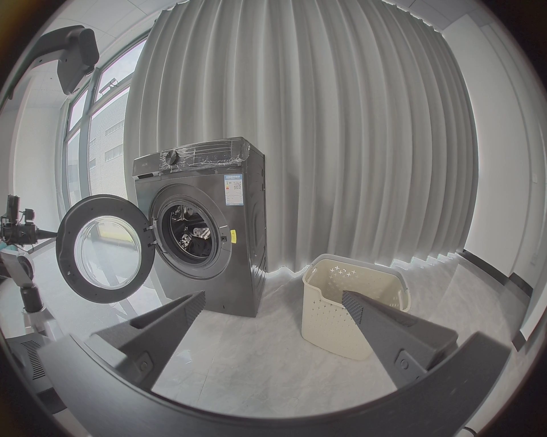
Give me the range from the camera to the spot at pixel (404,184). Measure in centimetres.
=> Approx. 81.5 cm.
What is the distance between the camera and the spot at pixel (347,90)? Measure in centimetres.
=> Approx. 69.3 cm.
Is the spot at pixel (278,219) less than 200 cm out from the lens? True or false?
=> True.
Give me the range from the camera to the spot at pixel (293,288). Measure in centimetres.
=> Approx. 92.0 cm.
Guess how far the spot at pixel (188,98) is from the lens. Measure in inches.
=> Approx. 30.8 in.
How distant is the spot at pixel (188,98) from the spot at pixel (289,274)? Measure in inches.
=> Approx. 59.1 in.
